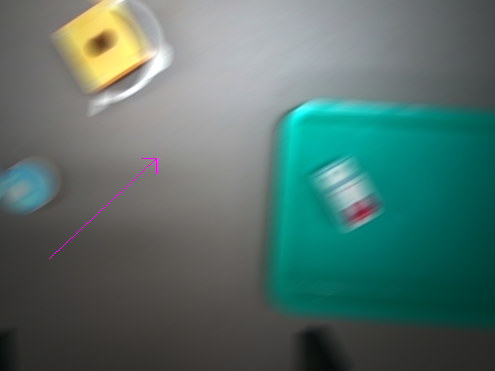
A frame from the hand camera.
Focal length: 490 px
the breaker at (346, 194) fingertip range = 43.4 cm.
